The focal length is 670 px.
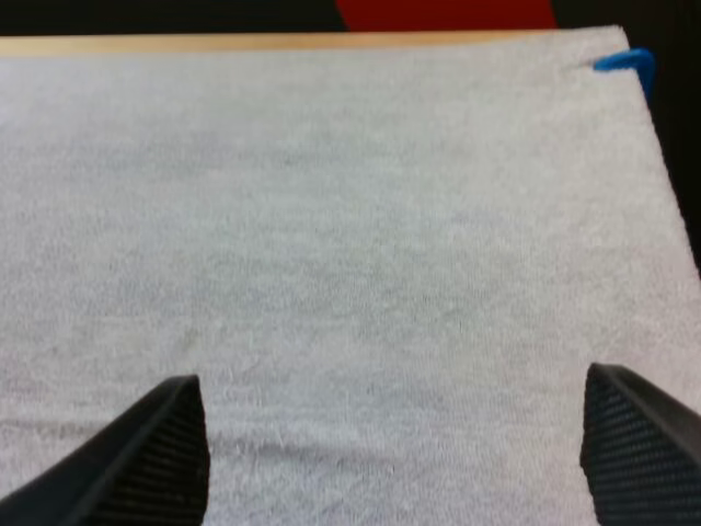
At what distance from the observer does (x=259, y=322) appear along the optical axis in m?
0.435

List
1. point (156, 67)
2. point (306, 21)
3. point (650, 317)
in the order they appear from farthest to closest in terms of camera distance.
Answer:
point (306, 21) > point (156, 67) > point (650, 317)

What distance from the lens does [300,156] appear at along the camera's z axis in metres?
0.568

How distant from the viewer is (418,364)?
401mm

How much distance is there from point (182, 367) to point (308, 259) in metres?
0.118

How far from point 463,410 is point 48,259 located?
0.324 meters

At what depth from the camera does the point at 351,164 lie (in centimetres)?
55.3

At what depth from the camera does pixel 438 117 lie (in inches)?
23.34

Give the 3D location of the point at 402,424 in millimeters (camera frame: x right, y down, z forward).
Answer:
(25, 84, 372)

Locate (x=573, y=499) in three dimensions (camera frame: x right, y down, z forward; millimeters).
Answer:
(107, 112, 335)

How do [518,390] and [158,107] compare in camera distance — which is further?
[158,107]

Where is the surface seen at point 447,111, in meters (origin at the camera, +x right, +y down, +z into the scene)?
(0.080, -0.145, 0.599)

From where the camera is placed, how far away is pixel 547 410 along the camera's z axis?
14.63 inches

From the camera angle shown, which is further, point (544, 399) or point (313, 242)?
point (313, 242)

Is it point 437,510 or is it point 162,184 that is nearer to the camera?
point 437,510

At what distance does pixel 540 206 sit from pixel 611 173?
0.069 meters

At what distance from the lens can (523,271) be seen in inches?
17.69

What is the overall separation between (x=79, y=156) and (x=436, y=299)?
35.6 centimetres

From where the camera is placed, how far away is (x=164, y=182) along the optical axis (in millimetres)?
555

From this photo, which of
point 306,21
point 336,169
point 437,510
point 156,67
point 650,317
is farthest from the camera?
point 306,21

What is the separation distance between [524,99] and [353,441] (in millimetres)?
375

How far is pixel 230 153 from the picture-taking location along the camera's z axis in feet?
1.898

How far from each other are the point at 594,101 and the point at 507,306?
0.857 feet
